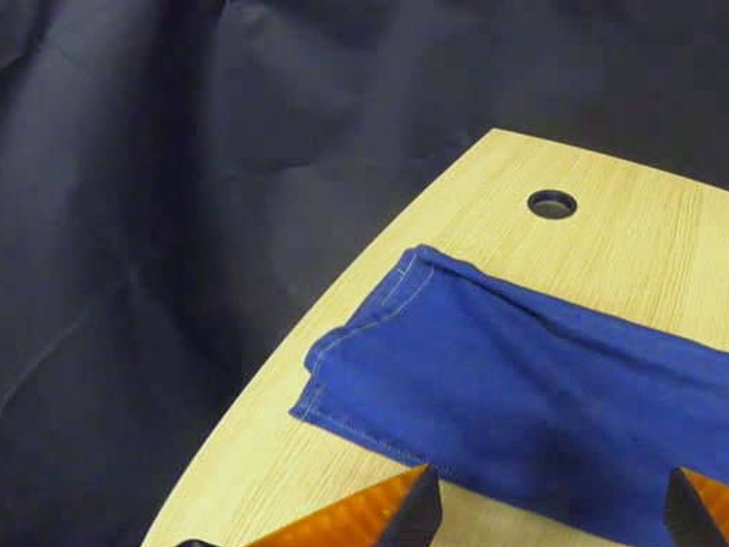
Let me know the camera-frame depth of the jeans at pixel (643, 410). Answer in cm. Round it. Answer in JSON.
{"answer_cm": 21}
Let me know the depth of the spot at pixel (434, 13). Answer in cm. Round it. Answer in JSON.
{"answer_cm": 37}
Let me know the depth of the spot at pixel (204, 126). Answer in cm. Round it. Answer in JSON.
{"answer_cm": 51}
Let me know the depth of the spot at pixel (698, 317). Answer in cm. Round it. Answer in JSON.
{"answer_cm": 26}
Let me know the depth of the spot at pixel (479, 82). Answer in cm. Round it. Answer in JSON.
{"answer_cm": 41}
